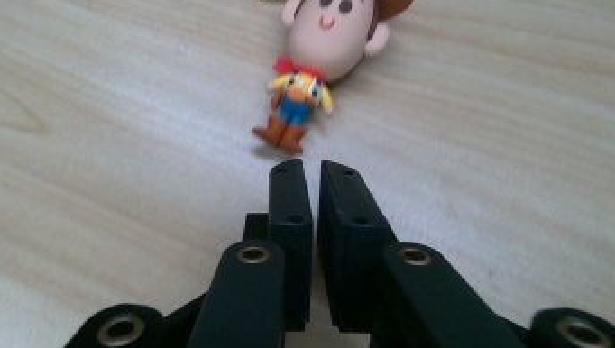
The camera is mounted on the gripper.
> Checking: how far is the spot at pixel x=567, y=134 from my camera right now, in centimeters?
Around 13.9 cm.
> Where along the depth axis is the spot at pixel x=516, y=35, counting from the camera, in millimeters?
Around 156 mm.
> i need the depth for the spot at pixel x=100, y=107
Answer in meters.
Around 0.123 m.
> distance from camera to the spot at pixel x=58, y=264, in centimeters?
Around 10.2 cm.
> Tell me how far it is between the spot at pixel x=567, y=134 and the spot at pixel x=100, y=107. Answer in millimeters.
Around 157 mm.
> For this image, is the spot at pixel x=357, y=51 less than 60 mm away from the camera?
No.
